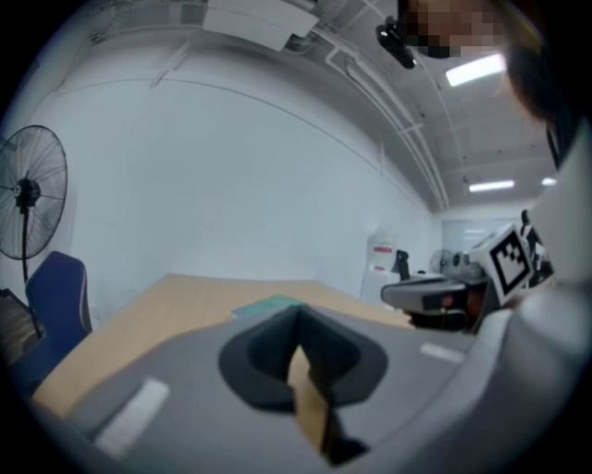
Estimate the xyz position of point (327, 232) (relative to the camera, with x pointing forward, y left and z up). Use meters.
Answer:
(1.112, -0.254, 0.025)

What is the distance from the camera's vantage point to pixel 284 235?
93.3 cm

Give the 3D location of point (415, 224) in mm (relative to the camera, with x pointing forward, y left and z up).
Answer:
(2239, -2330, 224)

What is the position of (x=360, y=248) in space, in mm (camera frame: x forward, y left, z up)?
(1321, -637, -127)

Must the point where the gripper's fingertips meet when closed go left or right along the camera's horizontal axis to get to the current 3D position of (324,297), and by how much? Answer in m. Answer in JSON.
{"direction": "right", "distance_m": 0.136}

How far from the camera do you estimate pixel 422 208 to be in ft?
8.37

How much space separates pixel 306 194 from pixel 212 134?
76.7 centimetres

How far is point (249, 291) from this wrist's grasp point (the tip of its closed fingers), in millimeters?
607

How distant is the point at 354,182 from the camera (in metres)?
1.29

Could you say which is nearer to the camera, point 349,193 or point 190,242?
point 190,242

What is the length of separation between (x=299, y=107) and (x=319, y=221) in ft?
3.52

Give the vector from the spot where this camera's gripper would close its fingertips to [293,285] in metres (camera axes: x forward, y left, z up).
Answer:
(0.724, 0.026, -0.255)

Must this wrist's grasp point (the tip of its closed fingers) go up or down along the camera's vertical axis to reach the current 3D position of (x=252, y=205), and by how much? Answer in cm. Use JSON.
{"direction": "up", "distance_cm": 23.9}

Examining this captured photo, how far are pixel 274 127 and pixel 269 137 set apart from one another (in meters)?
0.11

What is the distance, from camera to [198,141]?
65.1cm

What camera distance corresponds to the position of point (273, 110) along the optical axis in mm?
879

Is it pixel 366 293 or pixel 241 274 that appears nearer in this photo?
pixel 241 274

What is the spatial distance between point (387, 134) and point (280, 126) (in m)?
2.17

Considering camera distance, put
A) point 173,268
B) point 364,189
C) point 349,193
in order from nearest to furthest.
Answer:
point 173,268 → point 349,193 → point 364,189

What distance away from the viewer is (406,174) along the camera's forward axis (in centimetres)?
214.9

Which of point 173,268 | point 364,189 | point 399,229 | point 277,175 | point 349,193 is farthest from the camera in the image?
point 399,229

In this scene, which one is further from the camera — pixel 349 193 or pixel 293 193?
pixel 349 193

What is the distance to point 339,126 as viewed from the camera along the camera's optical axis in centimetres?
125.3

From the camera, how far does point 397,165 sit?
1.95 metres

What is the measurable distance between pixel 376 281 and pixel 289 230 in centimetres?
97.2

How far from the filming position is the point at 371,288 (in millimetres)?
1220

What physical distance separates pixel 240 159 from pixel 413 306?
39.30 inches
